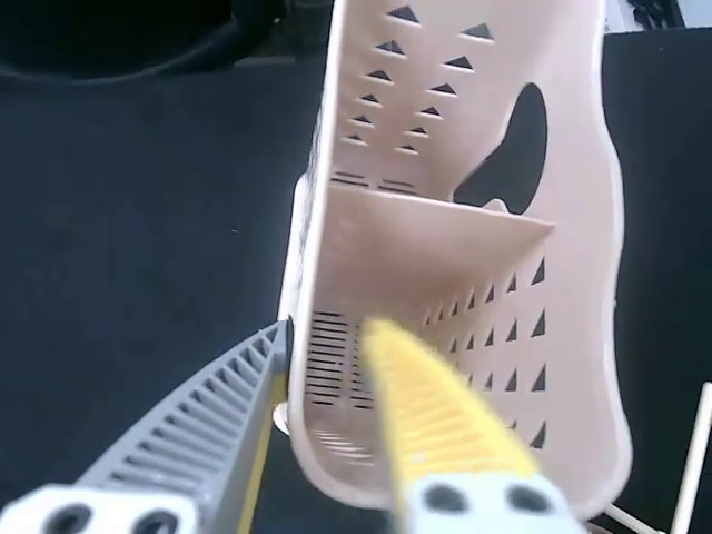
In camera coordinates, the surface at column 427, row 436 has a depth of 0.090 m.
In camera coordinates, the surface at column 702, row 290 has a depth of 0.270 m.
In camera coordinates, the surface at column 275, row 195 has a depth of 0.299 m.
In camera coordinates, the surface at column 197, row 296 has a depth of 0.282 m.
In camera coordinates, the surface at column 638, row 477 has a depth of 0.248 m.
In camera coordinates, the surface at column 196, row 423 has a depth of 0.092 m.
